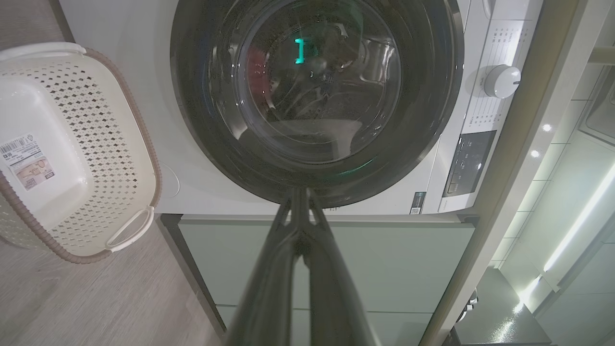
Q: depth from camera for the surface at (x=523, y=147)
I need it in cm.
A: 44.2
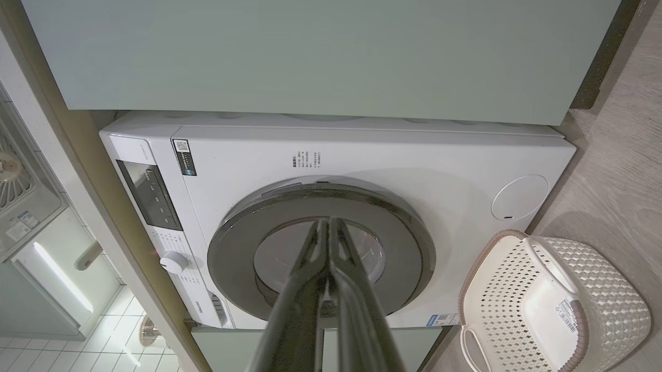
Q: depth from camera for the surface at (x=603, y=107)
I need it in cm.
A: 43.8
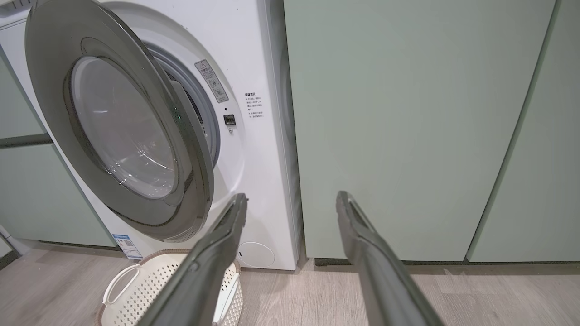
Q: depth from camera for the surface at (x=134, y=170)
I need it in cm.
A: 55.1
